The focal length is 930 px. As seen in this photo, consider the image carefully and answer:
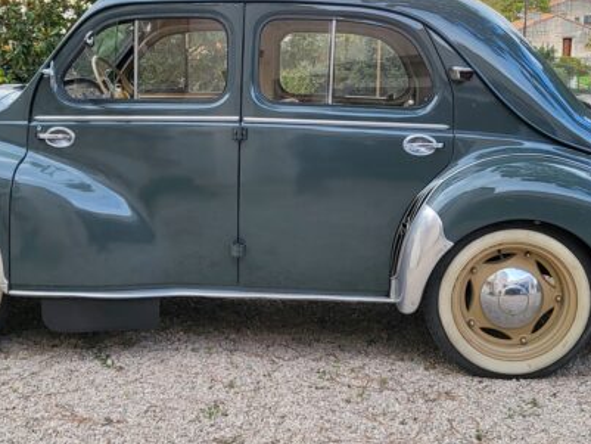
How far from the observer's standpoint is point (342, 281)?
455cm

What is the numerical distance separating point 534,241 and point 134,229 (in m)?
1.88

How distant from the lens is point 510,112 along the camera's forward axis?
449 cm

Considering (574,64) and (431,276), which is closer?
(431,276)

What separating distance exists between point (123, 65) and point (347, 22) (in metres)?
1.14

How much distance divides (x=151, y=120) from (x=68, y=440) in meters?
1.61

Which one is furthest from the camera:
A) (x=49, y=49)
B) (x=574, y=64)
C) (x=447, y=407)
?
(x=574, y=64)

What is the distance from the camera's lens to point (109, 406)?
4.04m

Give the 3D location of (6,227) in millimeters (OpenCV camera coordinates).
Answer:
(-1406, 29, 4467)

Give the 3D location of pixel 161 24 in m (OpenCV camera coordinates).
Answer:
(-0.67, -0.98, 4.58)

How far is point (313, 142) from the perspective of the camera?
4461 mm

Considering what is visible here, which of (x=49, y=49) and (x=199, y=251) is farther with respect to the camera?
(x=49, y=49)

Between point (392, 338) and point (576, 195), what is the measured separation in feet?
4.36

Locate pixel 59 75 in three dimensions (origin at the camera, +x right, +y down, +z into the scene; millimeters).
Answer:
(-1176, -728, 4575)

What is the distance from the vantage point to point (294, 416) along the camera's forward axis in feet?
13.1

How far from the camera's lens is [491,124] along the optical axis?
14.7 ft

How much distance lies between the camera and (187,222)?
454 cm

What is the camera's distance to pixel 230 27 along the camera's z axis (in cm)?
451

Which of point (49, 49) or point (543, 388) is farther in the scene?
point (49, 49)

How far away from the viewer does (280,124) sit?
4.47 metres

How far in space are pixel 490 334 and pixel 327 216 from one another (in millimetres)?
950

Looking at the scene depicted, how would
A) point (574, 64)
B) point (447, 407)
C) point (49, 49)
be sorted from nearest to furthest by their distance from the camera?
1. point (447, 407)
2. point (49, 49)
3. point (574, 64)

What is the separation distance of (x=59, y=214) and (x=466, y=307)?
199cm
